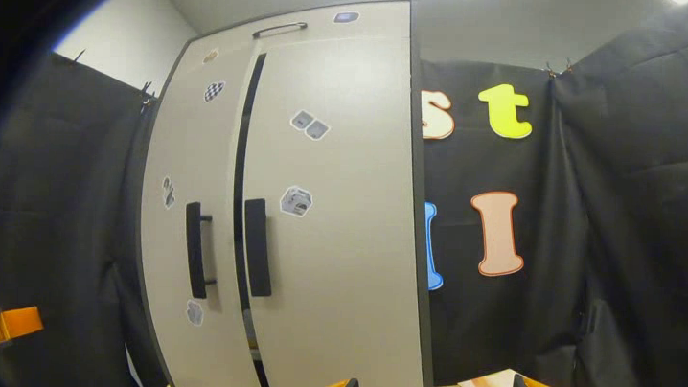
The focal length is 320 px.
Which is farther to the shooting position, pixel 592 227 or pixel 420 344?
pixel 592 227

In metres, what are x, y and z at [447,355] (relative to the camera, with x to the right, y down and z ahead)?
(0.296, 0.559, 0.757)

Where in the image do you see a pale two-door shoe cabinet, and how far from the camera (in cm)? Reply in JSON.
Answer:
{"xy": [317, 230], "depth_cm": 38.6}

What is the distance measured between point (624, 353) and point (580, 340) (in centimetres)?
18.3

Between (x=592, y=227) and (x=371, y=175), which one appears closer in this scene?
(x=371, y=175)

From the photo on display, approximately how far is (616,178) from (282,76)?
0.888m

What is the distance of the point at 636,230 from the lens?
1.723ft

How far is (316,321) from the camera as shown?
36.4cm

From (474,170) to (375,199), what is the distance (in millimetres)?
639

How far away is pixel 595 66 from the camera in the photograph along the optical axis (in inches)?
27.46

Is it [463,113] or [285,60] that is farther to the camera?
[463,113]

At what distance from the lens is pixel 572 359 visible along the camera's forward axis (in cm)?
63.9

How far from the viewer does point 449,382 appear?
73.2 cm

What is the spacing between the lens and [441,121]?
960 mm

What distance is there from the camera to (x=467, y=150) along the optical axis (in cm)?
92.7

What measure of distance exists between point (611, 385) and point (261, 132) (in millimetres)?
1160

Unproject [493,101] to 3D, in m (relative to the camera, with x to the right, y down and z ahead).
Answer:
(0.513, -0.415, 0.982)

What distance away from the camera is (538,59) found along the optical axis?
1038 millimetres
